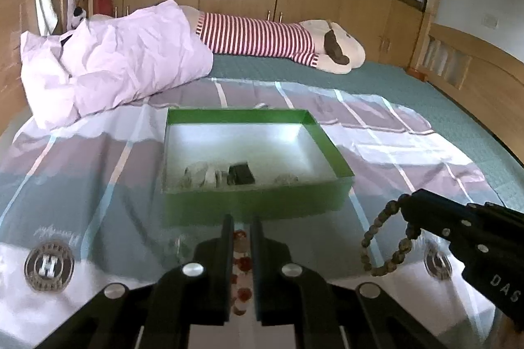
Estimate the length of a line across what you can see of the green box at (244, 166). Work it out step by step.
True span ~ 29.4 cm
Edge pixels: (163, 166), (349, 166)
Span in pixels = 349 - 163 = 186 px
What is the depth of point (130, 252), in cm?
28.7
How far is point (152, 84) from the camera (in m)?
0.590
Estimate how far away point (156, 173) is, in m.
0.405
